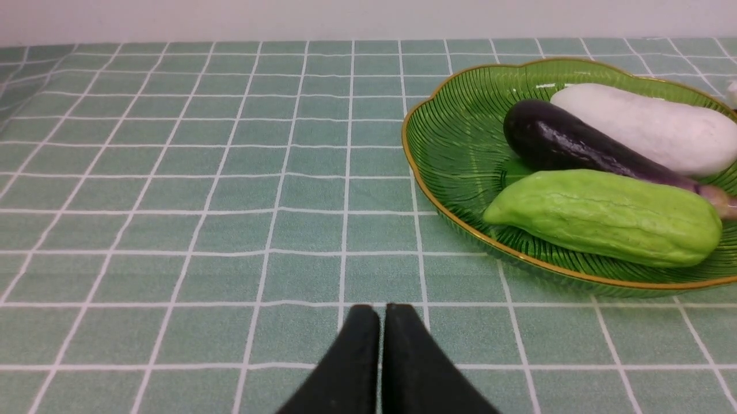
The spot at pixel (653, 210) is how far from the camera? Give it in m.
0.30 m

What is the distance between the camera and the spot at pixel (80, 125)? Give it in m.
0.44 m

How far away from the viewer does the spot at pixel (286, 269) sit? Give it in m.
0.31 m

